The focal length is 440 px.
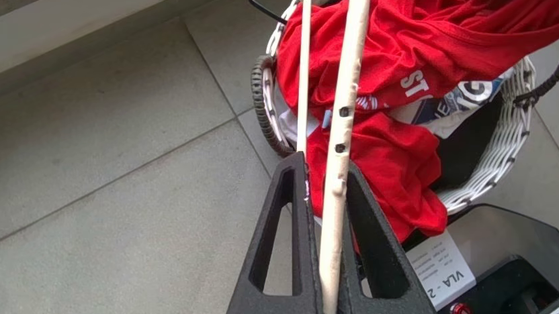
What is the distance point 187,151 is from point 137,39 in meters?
0.241

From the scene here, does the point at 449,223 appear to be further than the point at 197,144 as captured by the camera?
No

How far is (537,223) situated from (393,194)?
0.325 metres

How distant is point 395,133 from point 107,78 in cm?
59.2

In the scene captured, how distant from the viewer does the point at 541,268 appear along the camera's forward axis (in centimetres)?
67.0

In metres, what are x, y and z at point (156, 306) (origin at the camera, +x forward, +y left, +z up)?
(0.812, 0.232, -0.281)

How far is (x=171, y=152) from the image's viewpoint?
0.863 meters

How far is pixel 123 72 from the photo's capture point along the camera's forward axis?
0.868 m

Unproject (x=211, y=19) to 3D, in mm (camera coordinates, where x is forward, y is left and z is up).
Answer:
(912, 140, 278)

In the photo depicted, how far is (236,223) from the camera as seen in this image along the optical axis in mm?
861

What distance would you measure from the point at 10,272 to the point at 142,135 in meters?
0.342

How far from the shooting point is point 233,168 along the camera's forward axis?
2.879 ft

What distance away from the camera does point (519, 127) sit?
609mm

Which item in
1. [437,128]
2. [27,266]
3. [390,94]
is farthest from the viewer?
[27,266]

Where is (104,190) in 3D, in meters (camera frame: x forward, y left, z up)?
(0.831, 0.332, -0.064)

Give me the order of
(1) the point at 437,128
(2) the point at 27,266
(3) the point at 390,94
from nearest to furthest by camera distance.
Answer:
(3) the point at 390,94 < (1) the point at 437,128 < (2) the point at 27,266

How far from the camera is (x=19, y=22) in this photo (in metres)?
0.666

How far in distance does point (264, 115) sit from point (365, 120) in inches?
4.56

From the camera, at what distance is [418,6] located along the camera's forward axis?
525mm

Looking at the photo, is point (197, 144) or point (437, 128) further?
point (197, 144)

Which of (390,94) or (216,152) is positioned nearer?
(390,94)

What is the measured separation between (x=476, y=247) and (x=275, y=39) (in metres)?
0.424

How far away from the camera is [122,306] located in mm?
802
